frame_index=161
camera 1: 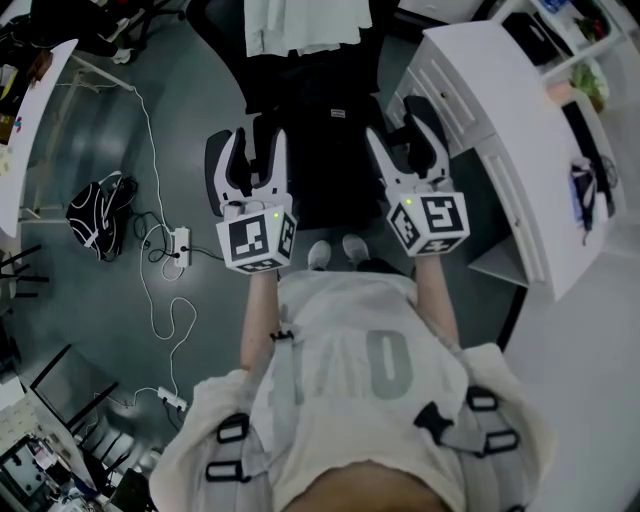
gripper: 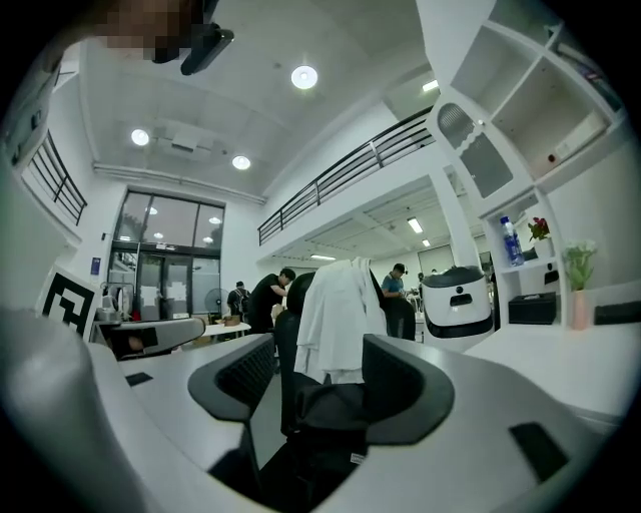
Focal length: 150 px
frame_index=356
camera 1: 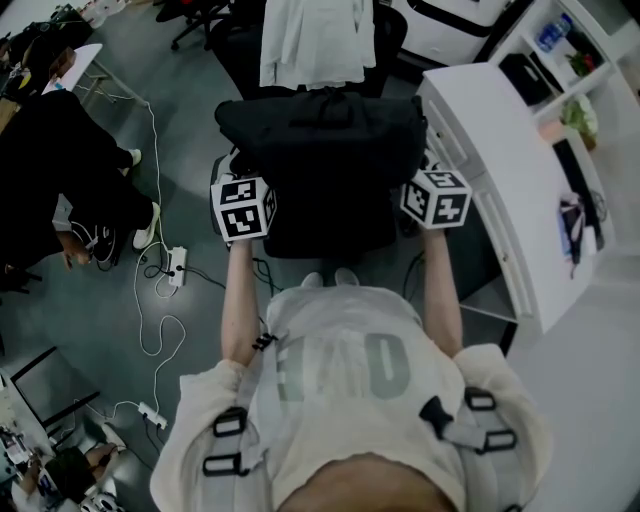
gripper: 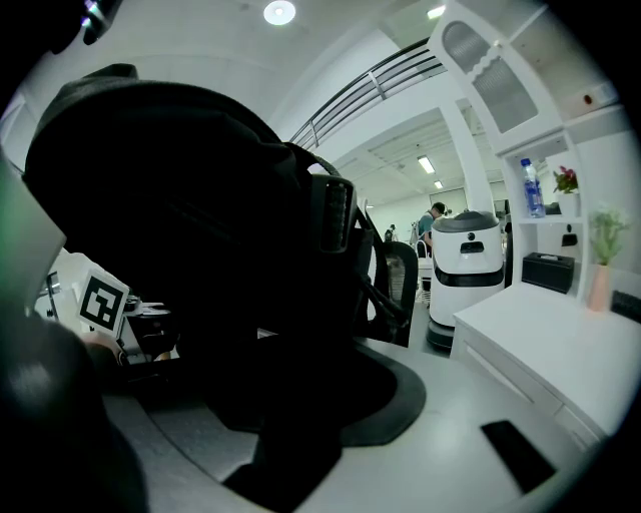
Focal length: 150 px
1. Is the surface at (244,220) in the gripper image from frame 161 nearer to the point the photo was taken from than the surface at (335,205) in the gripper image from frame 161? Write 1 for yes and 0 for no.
0
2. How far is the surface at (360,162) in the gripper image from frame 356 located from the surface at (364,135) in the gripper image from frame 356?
3.6 feet
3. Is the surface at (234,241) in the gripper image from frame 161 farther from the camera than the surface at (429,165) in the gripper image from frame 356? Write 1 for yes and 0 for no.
1
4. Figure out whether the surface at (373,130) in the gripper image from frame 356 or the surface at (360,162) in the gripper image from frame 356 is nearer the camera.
The surface at (373,130) in the gripper image from frame 356
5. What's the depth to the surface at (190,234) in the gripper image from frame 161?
12.8 feet
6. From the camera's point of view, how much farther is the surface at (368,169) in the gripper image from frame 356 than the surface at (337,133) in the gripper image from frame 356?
3.4 feet
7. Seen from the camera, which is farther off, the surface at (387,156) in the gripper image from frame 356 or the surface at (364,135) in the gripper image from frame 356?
The surface at (387,156) in the gripper image from frame 356
